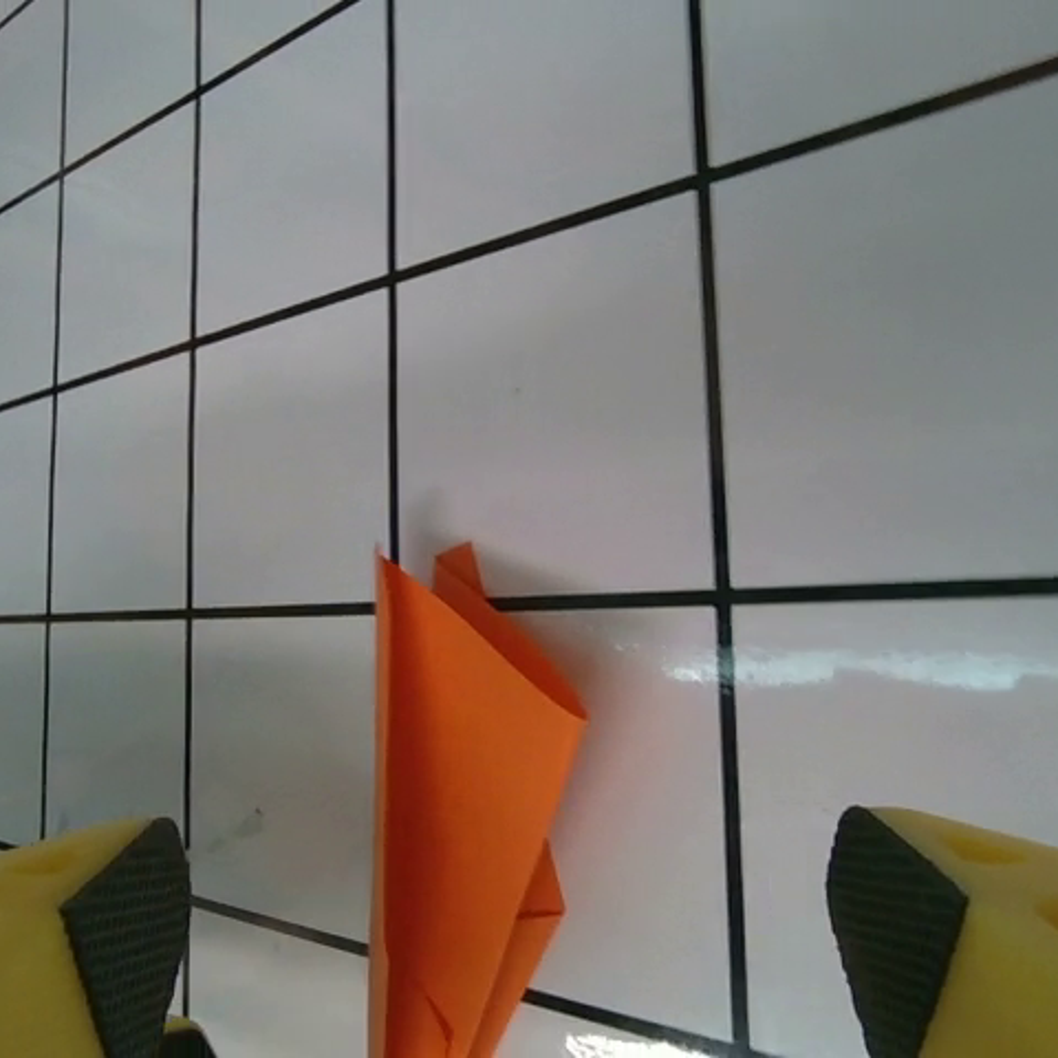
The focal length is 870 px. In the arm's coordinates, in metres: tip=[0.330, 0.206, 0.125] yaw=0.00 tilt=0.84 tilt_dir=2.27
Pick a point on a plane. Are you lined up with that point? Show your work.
Plane: pixel (457, 840)
Spot straight below the gripper: (822, 757)
Offset right in the image ≈ -0.087 m
Offset up in the image ≈ -0.023 m
Image right, in the arm's axes = (cos(yaw), sin(yaw)) = (cos(0.00), sin(0.00)) = (1.000, 0.000)
Image up, in the arm's axes = (-sin(yaw), cos(yaw)) = (0.000, 1.000)
Move = offset right * image right + offset up * image up = -0.087 * (1.000, 0.000) + (-0.023) * (0.000, 1.000) = (-0.087, -0.023) m
Target = tip + move = (0.330, 0.206) + (-0.087, -0.023) = (0.243, 0.183) m
Distance to move = sqrt((-0.087)^2 + (-0.023)^2) = 0.090 m
Lined up (within 0.02 m)? 0.090 >= 0.02, so no
